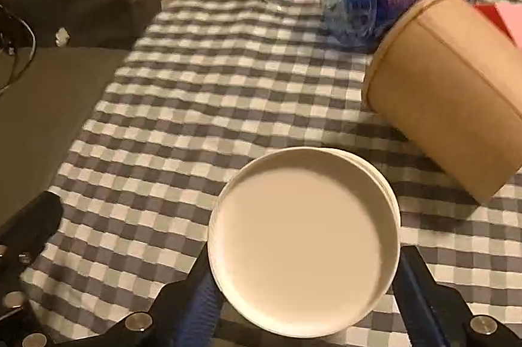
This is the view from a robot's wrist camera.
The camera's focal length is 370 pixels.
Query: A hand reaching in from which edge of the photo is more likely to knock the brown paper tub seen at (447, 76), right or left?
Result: right
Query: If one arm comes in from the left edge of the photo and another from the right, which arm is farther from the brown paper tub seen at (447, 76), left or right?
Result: left
